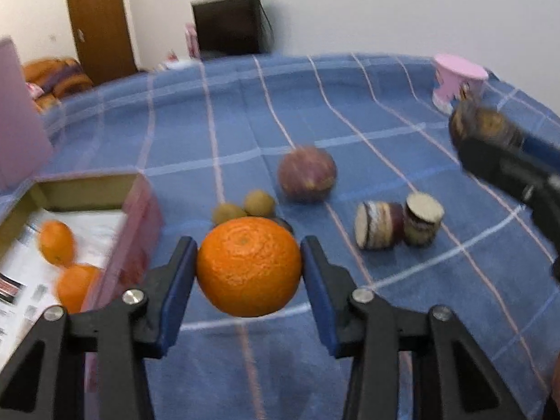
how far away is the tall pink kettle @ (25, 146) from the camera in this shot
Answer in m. ~0.316m.
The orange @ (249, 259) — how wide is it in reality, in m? ~0.042m.
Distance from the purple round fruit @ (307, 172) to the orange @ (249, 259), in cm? ~12.4cm.
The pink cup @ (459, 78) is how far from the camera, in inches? ~12.6in.
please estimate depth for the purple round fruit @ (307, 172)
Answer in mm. ~212mm.
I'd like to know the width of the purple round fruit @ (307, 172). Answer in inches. ~1.9in.
